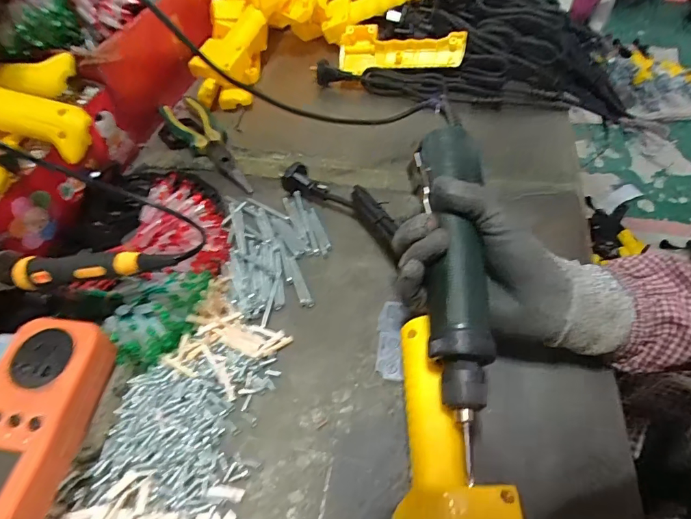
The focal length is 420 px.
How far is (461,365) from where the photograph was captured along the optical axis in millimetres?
258

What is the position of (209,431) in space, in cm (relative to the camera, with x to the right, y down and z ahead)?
(-9.9, 12.5, 30.4)

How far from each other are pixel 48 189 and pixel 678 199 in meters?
1.68

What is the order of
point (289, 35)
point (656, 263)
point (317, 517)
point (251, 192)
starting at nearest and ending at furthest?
point (317, 517)
point (656, 263)
point (251, 192)
point (289, 35)

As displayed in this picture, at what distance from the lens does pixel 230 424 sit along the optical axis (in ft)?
1.01

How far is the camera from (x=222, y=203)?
1.447 ft

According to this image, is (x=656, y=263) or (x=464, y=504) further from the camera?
(x=656, y=263)

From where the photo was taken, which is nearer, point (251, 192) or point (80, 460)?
point (80, 460)

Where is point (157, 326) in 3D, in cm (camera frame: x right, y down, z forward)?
(-14.4, 5.1, 31.9)

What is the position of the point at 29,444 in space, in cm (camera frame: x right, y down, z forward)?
(-18.6, 10.8, 24.5)

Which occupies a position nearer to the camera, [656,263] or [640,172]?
[656,263]

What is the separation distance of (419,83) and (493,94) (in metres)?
0.09

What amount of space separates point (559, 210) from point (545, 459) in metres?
0.24

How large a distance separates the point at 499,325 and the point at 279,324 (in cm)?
17.5

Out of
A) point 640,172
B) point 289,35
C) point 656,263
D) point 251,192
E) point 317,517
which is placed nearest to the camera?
point 317,517

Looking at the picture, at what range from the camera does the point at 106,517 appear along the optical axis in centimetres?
27.4

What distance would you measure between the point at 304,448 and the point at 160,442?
103 millimetres

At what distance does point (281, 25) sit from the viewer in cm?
65.7

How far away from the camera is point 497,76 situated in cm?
53.6

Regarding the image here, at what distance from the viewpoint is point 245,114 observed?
1.716ft

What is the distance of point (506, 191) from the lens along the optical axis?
1.428 feet

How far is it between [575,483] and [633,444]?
0.17 m

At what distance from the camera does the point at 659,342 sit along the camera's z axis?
0.29 metres
